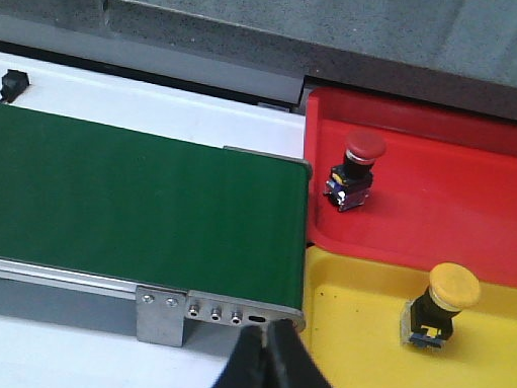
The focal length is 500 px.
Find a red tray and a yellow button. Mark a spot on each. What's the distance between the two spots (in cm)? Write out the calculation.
Red tray: pixel (489, 196), depth: about 55.1 cm
Yellow button: pixel (455, 290), depth: about 35.5 cm
Offset across the image: about 13.6 cm
Depth offset = 55.1 - 35.5 = 19.6 cm
Total distance = sqrt(offset across the image^2 + depth offset^2) = sqrt(13.6^2 + 19.6^2) = 23.9 cm
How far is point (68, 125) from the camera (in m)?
0.411
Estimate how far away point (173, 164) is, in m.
0.404
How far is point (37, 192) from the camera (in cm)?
36.1
